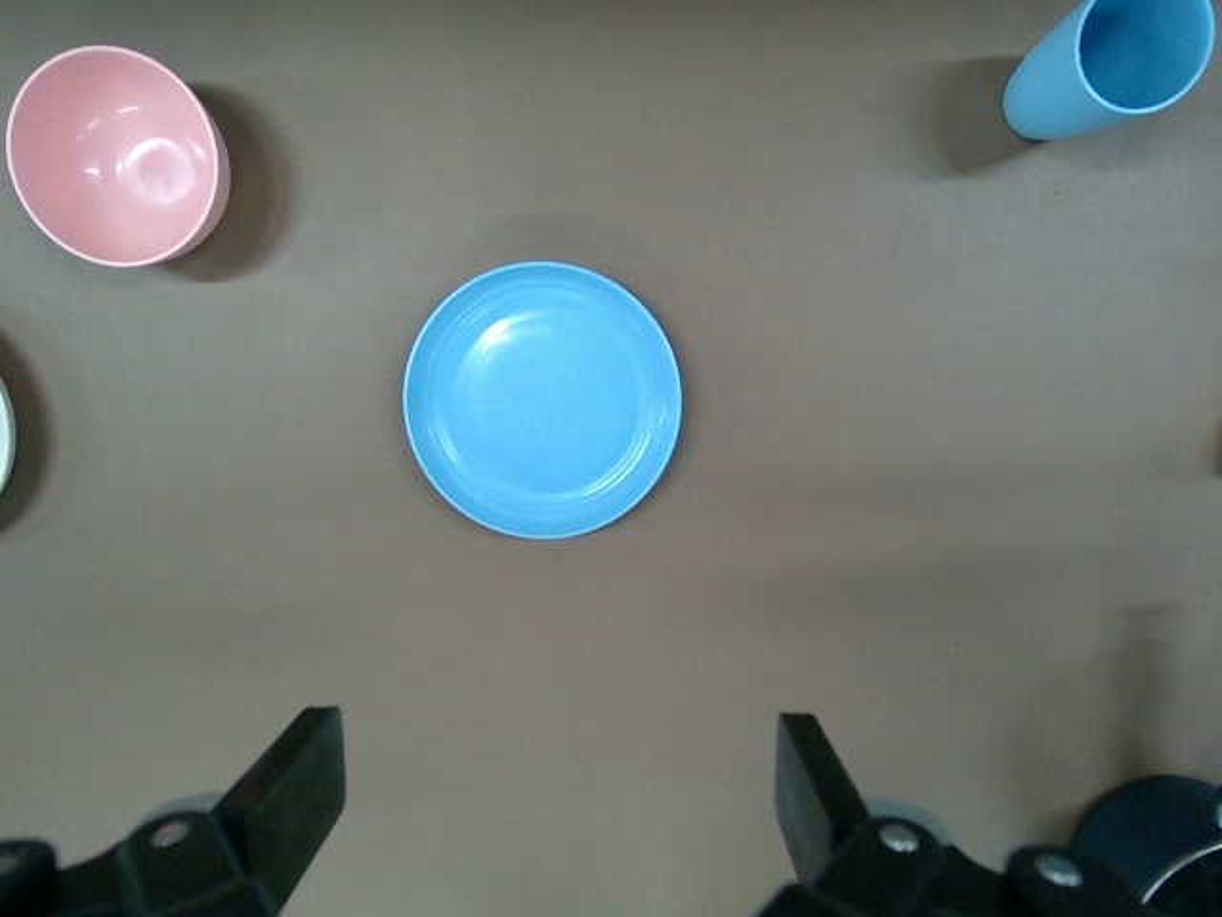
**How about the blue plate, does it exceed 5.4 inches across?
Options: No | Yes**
Yes

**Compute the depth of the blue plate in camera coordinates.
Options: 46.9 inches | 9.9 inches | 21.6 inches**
21.6 inches

